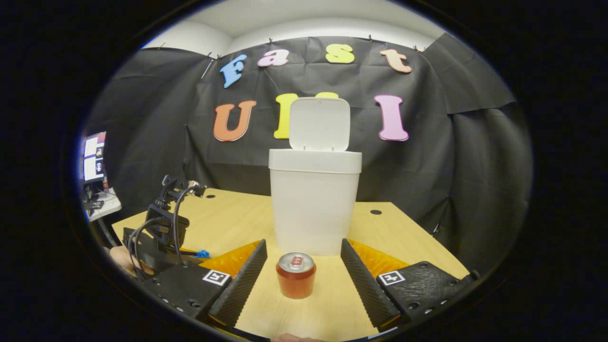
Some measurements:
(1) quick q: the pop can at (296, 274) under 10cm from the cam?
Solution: no
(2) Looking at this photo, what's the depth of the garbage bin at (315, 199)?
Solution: approximately 31.7cm
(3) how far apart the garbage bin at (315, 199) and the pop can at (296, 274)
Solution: approximately 17.9cm
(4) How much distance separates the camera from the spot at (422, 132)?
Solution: approximately 62.0cm
